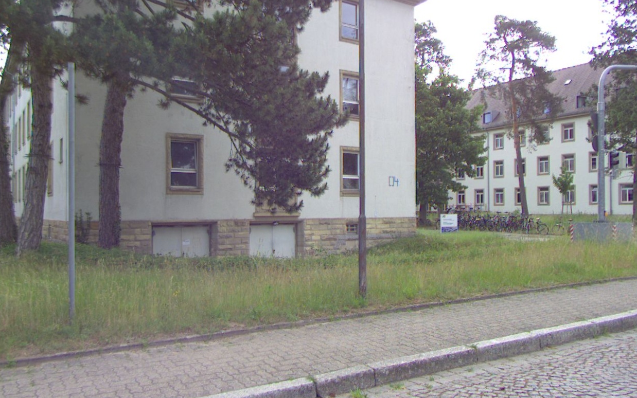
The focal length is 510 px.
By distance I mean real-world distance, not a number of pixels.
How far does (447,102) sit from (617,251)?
28.5m

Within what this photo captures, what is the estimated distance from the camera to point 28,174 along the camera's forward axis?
456 inches

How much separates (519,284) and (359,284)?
3.42 m

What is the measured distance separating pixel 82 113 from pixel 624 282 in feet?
52.9

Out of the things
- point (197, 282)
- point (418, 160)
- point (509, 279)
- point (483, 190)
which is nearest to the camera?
point (197, 282)

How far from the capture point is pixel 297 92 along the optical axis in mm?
9891

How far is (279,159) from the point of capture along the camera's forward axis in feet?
44.5

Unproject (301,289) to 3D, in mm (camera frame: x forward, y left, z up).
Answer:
(7741, 277, -1320)

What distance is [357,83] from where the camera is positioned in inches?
293

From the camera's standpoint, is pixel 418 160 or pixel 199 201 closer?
pixel 199 201

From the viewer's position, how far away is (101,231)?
13.9 metres

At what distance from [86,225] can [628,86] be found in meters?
30.5

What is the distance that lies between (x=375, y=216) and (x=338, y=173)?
3.05 meters

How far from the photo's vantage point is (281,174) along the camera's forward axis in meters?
13.9

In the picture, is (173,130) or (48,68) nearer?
(48,68)

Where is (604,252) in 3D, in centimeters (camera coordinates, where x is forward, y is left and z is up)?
(1227, -643, -116)

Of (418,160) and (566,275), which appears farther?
(418,160)

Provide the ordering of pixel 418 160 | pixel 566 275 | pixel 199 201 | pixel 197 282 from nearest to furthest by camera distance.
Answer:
pixel 197 282 → pixel 566 275 → pixel 199 201 → pixel 418 160

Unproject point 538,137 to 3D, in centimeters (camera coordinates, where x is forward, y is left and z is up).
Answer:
(5606, -2288, 622)

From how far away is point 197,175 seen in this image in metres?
19.5

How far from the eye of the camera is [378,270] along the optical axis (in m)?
9.68

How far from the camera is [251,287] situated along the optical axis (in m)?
7.50

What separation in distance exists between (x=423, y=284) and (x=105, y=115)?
9.90 meters
